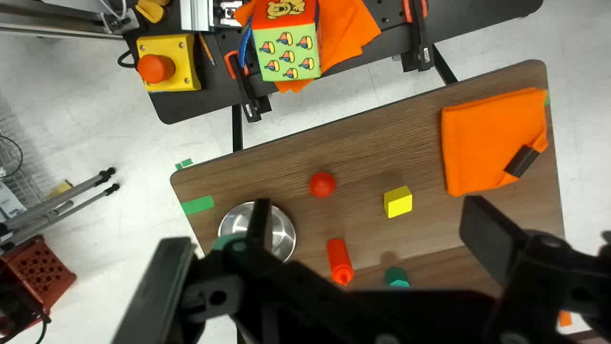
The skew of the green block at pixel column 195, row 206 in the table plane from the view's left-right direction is 16°.
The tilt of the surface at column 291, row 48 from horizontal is 34°.
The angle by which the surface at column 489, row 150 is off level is 1°.
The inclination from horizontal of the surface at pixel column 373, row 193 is 0°.
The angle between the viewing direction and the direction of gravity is 21°.
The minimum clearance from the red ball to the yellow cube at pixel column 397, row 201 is 8.4 cm.
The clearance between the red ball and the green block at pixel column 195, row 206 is 18.2 cm.
